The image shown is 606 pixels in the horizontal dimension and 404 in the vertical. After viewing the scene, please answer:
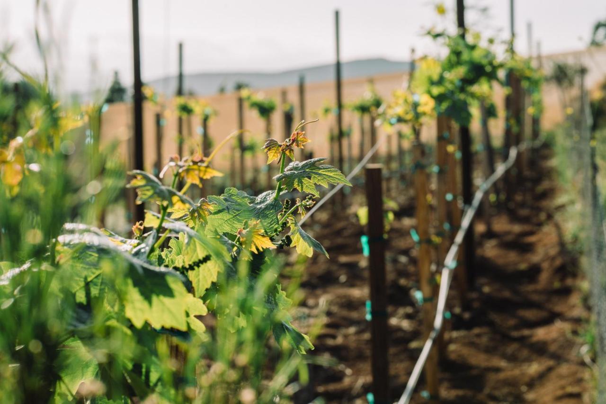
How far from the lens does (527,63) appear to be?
949cm

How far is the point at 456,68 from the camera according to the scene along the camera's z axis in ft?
15.5

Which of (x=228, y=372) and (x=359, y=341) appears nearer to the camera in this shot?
(x=228, y=372)

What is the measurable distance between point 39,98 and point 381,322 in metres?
2.10

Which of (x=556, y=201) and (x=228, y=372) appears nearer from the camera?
(x=228, y=372)

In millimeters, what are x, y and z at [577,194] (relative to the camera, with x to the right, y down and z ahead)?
(3309, -91, 7500)

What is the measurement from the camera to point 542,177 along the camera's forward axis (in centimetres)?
1005

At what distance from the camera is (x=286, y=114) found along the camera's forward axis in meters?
11.3

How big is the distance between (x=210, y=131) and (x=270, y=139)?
39.7 m

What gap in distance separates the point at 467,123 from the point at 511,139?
17.7 feet

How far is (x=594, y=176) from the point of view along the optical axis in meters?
3.96

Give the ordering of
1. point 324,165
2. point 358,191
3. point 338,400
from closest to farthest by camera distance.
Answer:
point 324,165, point 338,400, point 358,191

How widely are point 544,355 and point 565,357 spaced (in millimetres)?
144

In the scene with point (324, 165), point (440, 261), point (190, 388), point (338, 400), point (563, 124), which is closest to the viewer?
point (190, 388)

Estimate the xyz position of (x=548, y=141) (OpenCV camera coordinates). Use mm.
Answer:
(5263, -1302, 13383)

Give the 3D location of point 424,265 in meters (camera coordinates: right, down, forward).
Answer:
(0.73, 0.39, 3.77)

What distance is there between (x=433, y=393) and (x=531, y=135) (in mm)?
10483

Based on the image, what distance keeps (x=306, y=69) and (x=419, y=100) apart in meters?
66.6

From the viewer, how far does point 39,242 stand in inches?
25.3

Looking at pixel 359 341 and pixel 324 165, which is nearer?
pixel 324 165

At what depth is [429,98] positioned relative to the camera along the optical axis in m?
4.01

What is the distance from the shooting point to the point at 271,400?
0.80m

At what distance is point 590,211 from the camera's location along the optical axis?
4.48m
